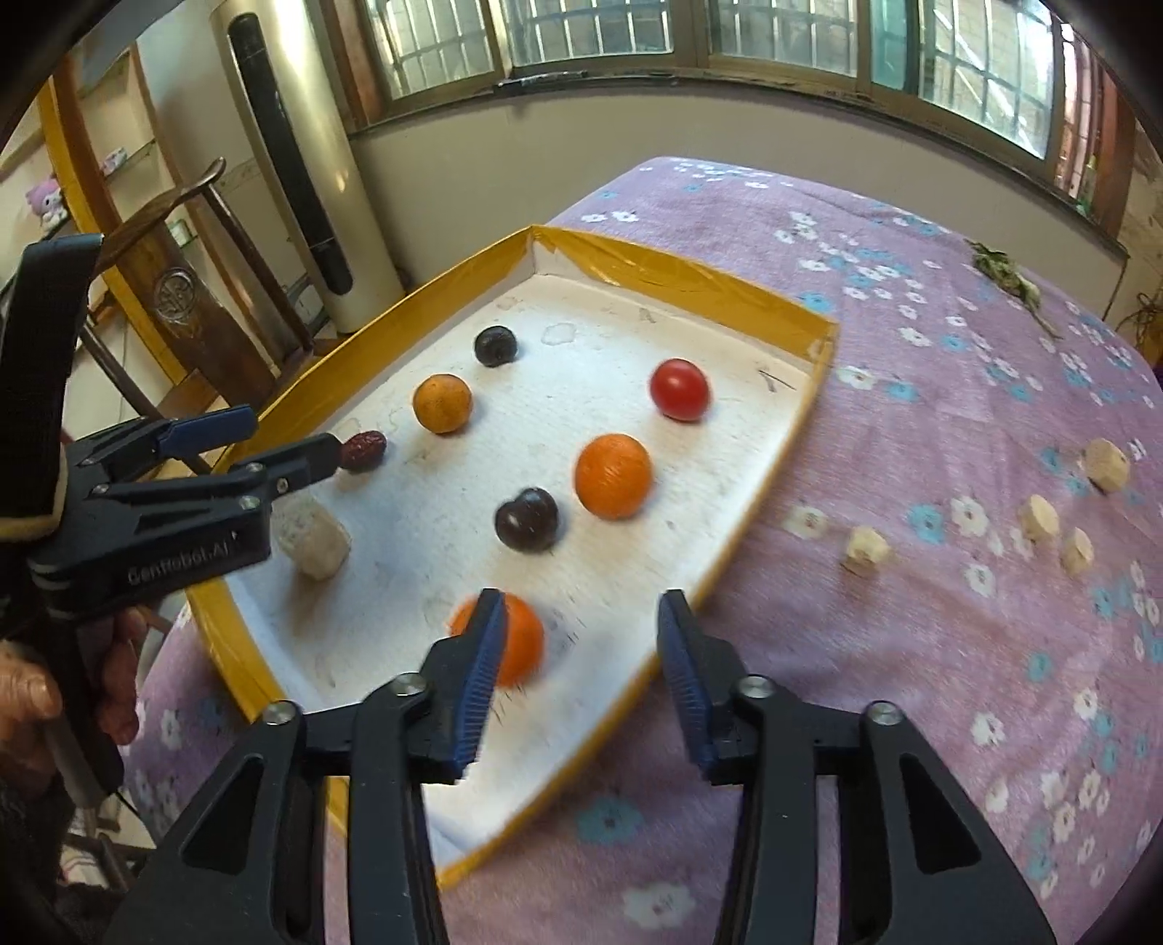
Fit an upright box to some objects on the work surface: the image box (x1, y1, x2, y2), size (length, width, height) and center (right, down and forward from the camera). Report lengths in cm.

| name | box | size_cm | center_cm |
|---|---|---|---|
| small wooden block | [842, 526, 891, 576] | [1.9, 1.5, 1.7] | [12.1, 3.4, 16.2] |

